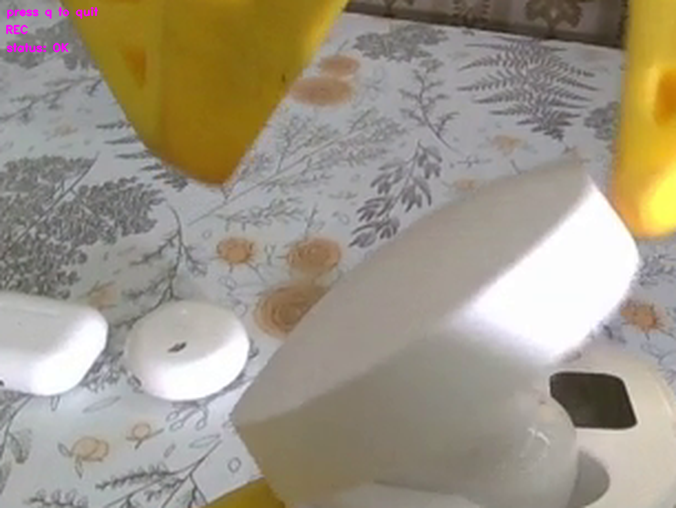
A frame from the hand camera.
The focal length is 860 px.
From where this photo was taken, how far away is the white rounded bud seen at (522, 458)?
Approx. 6.7cm
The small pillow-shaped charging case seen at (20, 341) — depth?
Approx. 37.0cm
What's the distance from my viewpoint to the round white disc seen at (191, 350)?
Approx. 36.2cm
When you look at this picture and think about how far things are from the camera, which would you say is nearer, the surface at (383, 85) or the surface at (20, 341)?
The surface at (20, 341)
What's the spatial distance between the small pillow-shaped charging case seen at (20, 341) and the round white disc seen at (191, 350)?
Approx. 6.7cm
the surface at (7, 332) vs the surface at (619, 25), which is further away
The surface at (619, 25)
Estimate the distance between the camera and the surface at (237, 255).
Approx. 44.4cm
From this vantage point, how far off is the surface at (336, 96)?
Approx. 57.6cm
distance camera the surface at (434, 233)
Approx. 8.0cm
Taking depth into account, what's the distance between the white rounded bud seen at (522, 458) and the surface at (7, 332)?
Approx. 33.9cm
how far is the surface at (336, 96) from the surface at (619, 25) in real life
Approx. 27.1cm
